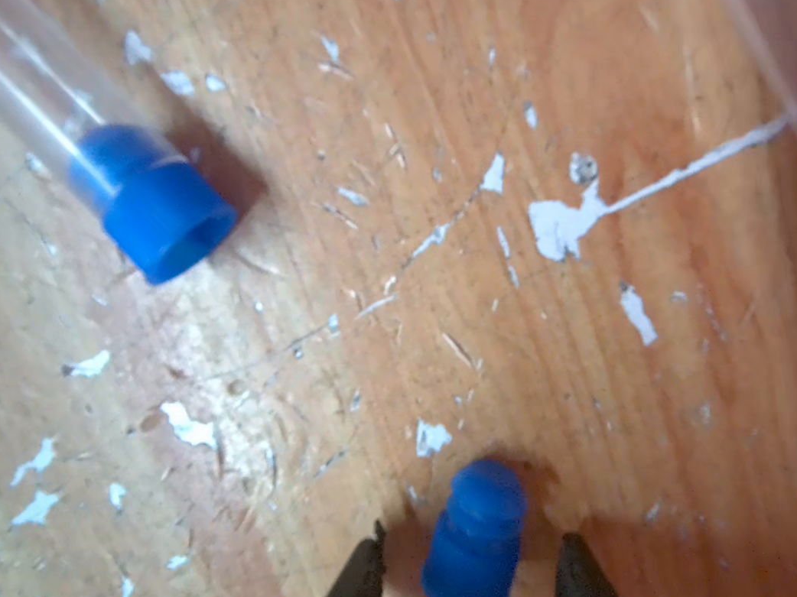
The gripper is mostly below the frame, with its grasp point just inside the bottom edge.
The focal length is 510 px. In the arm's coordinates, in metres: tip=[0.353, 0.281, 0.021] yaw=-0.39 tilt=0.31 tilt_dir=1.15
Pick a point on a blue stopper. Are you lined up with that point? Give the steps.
Blue stopper: at (474, 553)
Spot straight below the gripper: (474, 565)
Offset right in the picture ≈ 0.000 m
Offset up in the picture ≈ 0.009 m
Picture right, in the arm's axes = (cos(yaw), sin(yaw)) = (cos(-0.39), sin(-0.39)) = (0.925, -0.380)
Picture up, in the arm's axes = (-sin(yaw), cos(yaw)) = (0.380, 0.925)
Move = offset right * picture right + offset up * picture up = 0.000 * (0.925, -0.380) + 0.009 * (0.380, 0.925) = (0.003, 0.008) m
Goal = tip + move = (0.353, 0.281) + (0.003, 0.008) = (0.356, 0.289) m
Length of the move = sqrt(0.003^2 + 0.008^2) = 0.009 m
Lined up (within 0.02 m)? 0.009 < 0.02, so yes
